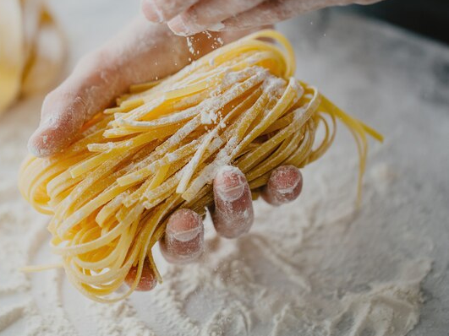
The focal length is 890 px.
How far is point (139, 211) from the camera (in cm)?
37.8
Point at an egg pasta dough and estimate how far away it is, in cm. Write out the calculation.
Location: (177, 154)
Edges: (50, 230), (303, 84)
Apparent size = sqrt((303 - 50)^2 + (230 - 84)^2) = 292 px
True size: about 12.8 cm
Distance = focal length * true size / apparent size = 890 * 12.8 / 292 = 39.0 cm
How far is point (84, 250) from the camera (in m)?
0.37
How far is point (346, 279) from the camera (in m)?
0.43
